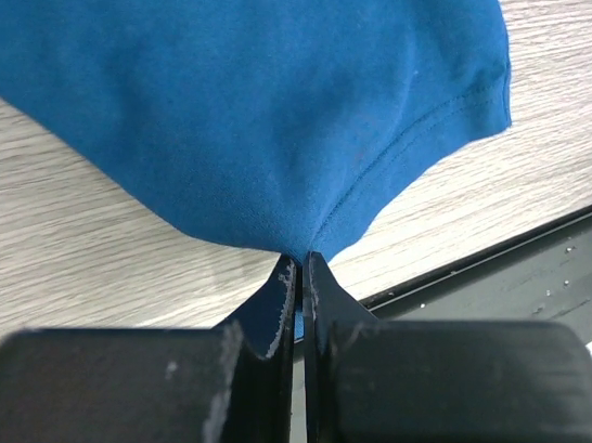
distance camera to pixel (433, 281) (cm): 23.1
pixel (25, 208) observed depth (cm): 13.8
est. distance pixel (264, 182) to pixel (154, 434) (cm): 13.2
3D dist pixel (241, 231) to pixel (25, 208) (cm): 7.1
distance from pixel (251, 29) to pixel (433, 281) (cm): 16.0
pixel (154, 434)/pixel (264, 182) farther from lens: pixel (264, 182)
